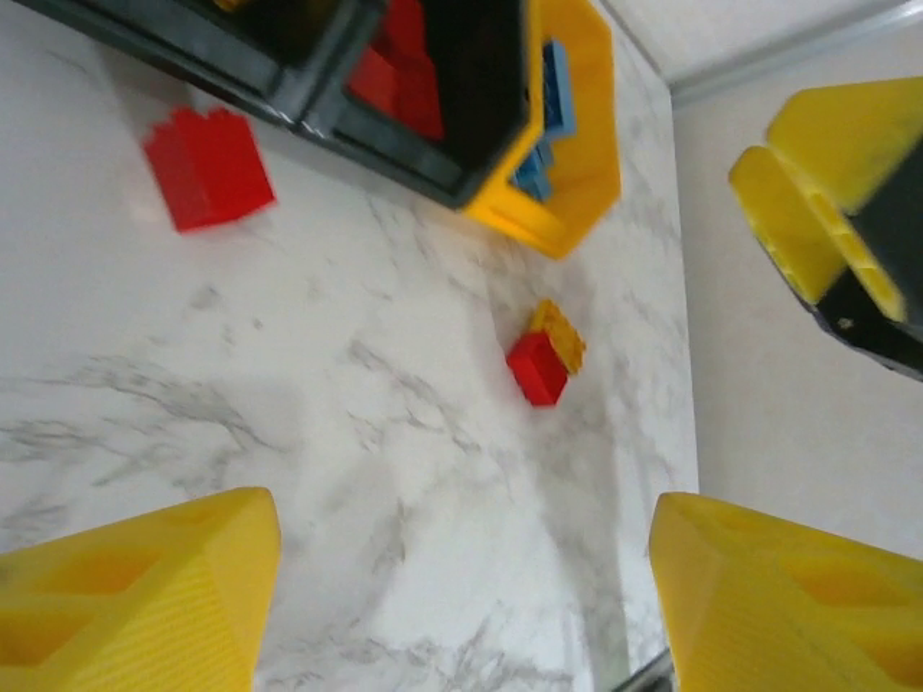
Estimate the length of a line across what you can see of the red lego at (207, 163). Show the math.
Physical size ≈ 4.2 cm
Edges: (158, 182), (255, 146)
Apparent size = √((255 - 158)² + (182 - 146)²) = 103 px
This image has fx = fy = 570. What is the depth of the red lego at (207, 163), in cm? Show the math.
Distance from the camera = focal length · physical size / apparent size = 570 · 4.2 / 103 = 23.2 cm
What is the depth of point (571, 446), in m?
0.473
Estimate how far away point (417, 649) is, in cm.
31.5
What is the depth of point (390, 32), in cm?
32.6
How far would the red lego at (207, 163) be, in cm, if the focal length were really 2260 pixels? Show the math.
Distance from the camera = focal length · physical size / apparent size = 2260 · 4.2 / 103 = 92.2 cm
